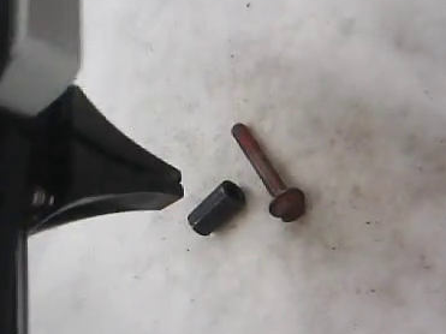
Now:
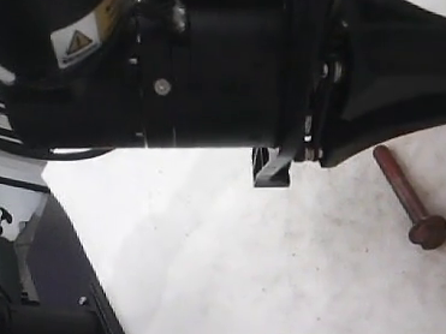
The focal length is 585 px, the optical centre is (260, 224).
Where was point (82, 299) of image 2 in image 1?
out of view
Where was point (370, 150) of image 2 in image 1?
[229, 128]
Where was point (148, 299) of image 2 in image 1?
hidden
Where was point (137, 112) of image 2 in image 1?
moved
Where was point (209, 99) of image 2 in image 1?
moved
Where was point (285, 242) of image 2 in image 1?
[154, 226]
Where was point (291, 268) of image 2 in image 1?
[162, 252]
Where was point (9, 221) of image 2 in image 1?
out of view
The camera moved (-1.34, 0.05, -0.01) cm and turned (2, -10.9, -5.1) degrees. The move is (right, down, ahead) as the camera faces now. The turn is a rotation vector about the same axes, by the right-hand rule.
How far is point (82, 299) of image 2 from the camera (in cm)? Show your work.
Match in image 1: out of view, so can't triangulate
Depth ≈ 66.5 cm
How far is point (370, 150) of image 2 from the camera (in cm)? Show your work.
Match in image 1: (229, 128)
Lens distortion: small
Without the rotation = (229, 128) rotated by (-2, 10.9, 5.1) degrees = (348, 151)
Shift in x = 348 − 370 = -22 px
Pixels from centre = 348 − 260 = 88 px
Depth = (focal length × move right − pixels from centre × move ahead) / shift = (585 × (-1.34) − 88 × (-0.01)) / (-22) = (-783.9 − (-0.88)) / (-22) = -783.02 / (-22) = 35.6 cm
